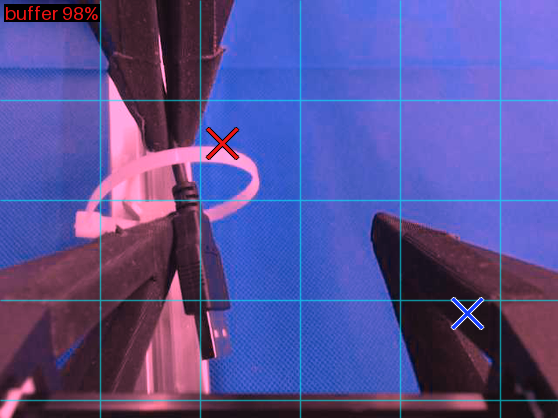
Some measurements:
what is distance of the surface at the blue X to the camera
The camera is separated from the surface at the blue X by 3.7 inches.
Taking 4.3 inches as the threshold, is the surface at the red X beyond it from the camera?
yep
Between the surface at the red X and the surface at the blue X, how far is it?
The distance from the surface at the blue X to the surface at the red X is 6.8 inches.
